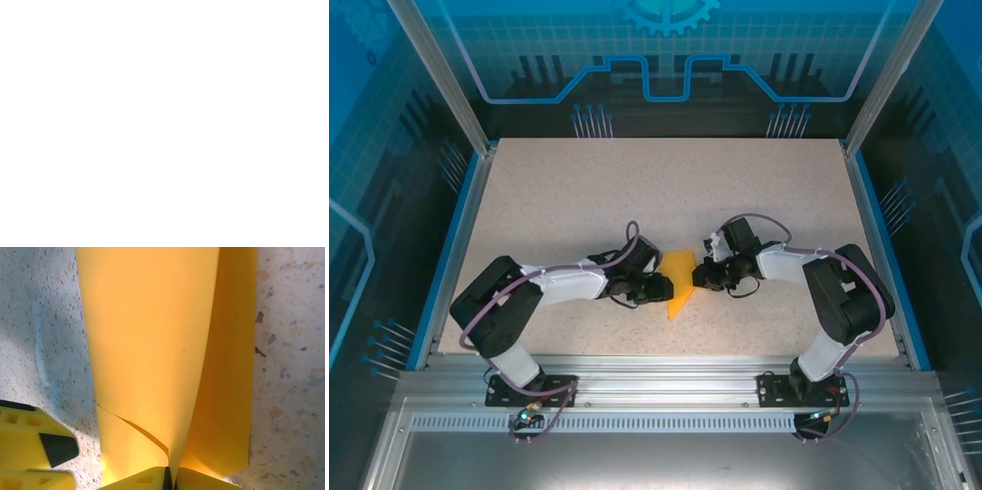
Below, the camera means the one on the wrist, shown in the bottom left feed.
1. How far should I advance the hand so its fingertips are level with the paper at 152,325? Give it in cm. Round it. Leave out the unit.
3
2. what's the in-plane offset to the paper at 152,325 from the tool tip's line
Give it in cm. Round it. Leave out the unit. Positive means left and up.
1, 5
